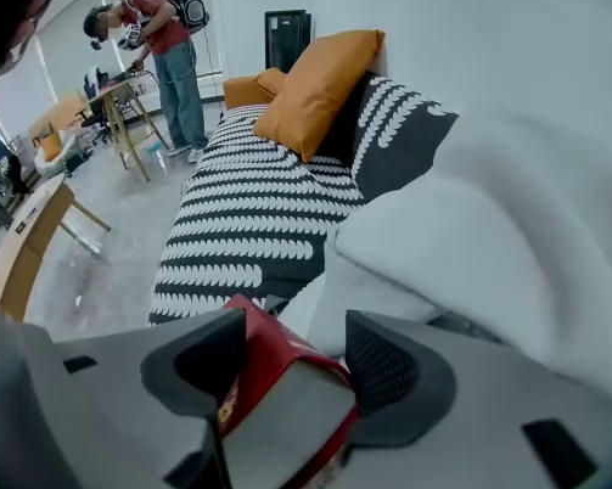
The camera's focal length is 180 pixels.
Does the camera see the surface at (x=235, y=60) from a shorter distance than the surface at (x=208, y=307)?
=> nope
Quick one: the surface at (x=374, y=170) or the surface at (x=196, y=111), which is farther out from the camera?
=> the surface at (x=196, y=111)
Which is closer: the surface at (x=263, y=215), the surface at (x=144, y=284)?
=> the surface at (x=263, y=215)
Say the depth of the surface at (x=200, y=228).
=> approximately 0.402 m
